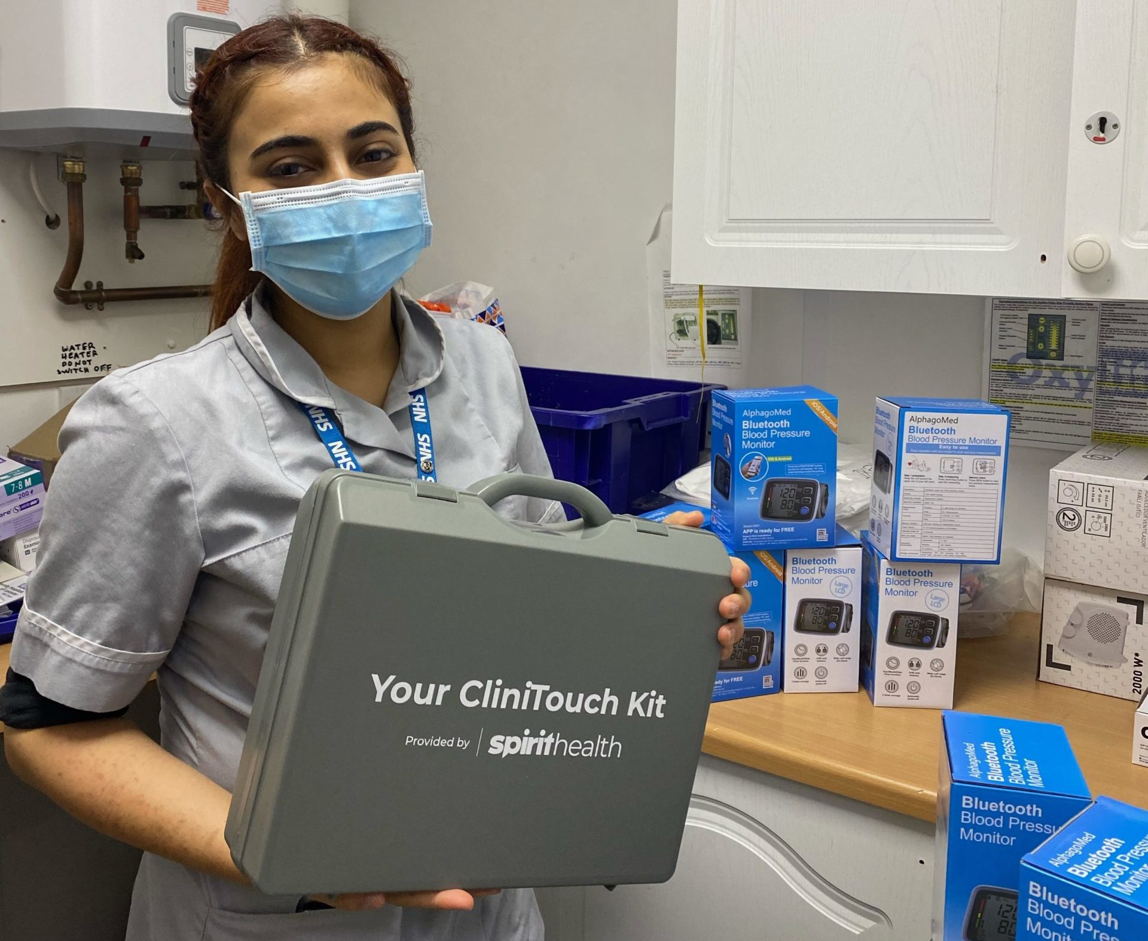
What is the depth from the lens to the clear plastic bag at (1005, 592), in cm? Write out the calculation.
Edges: (1003, 549), (1003, 632)
Actual size across the line of sight ≈ 12.6 cm
Size in the image = 632 − 549 = 83 px
Focal length ≈ 1050 px
Distance = focal length × actual size ÷ size in the image = 1050 × 12.6 ÷ 83 = 159.4 cm
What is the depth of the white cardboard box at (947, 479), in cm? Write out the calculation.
Edges: (939, 397), (939, 562)
Actual size across the line of sight ≈ 20.6 cm
Size in the image = 562 − 397 = 165 px
Distance = focal length × actual size ÷ size in the image = 1050 × 20.6 ÷ 165 = 131.1 cm
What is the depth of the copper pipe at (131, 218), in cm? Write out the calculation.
Edges: (131, 160), (133, 262)
Actual size across the line of sight ≈ 20.0 cm
Size in the image = √((133 − 131)² + (262 − 160)²) = 102 px
Distance = focal length × actual size ÷ size in the image = 1050 × 20.0 ÷ 102 = 205.9 cm
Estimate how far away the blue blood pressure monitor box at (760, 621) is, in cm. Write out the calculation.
Edges: (770, 551), (745, 698)
Actual size across the line of sight ≈ 20.3 cm
Size in the image = √((770 − 745)² + (698 − 551)²) = 149 px
Distance = focal length × actual size ÷ size in the image = 1050 × 20.3 ÷ 149 = 143.1 cm
